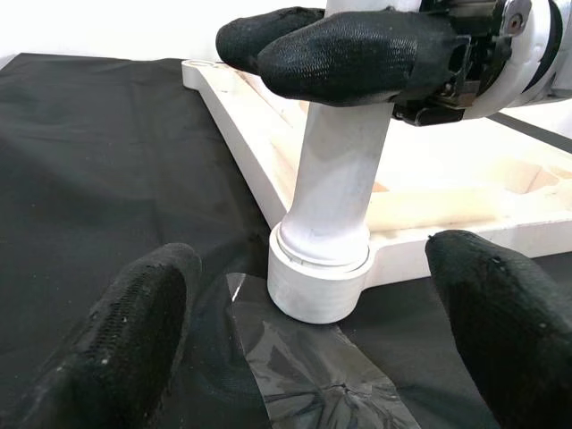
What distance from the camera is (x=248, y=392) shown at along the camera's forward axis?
0.146 m

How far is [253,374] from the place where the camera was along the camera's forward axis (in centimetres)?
15.4

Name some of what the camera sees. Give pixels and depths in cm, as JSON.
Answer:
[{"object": "corner socket", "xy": [320, 283], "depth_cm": 16.2}]

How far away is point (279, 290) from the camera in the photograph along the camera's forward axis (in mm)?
180

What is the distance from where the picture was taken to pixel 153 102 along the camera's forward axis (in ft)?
1.445

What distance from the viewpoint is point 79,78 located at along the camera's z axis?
0.486 metres

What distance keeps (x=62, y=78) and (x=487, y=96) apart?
523mm

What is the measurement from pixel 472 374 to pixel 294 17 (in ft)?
0.433

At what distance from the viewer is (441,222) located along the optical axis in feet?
0.695

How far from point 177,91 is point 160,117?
108mm

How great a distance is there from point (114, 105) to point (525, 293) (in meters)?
0.448

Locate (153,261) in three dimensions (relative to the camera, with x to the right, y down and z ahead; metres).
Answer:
(-0.030, 0.011, 0.081)

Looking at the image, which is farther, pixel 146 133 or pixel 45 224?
pixel 146 133

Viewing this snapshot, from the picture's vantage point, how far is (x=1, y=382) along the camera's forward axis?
13.8 cm

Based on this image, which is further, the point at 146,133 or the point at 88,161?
the point at 146,133

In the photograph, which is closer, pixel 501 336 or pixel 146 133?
pixel 501 336

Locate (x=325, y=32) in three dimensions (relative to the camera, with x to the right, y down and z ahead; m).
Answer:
(0.010, -0.047, 0.093)

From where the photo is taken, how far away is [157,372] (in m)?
0.071
